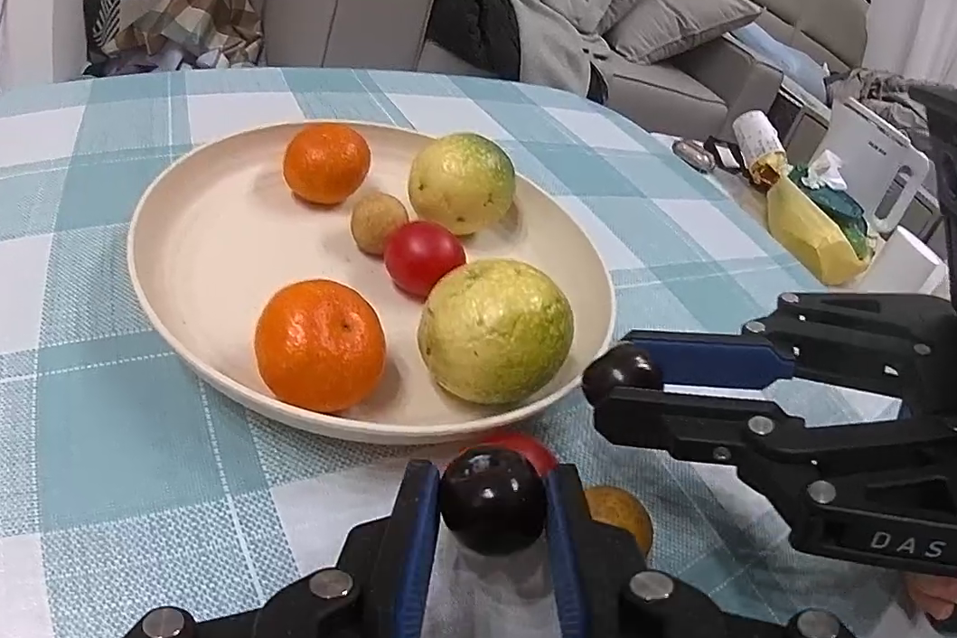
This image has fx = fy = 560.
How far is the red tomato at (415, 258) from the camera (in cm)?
21.9
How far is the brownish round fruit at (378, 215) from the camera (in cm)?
23.3
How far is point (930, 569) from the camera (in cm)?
9.4
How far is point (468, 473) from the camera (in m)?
0.116
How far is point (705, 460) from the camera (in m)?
0.145
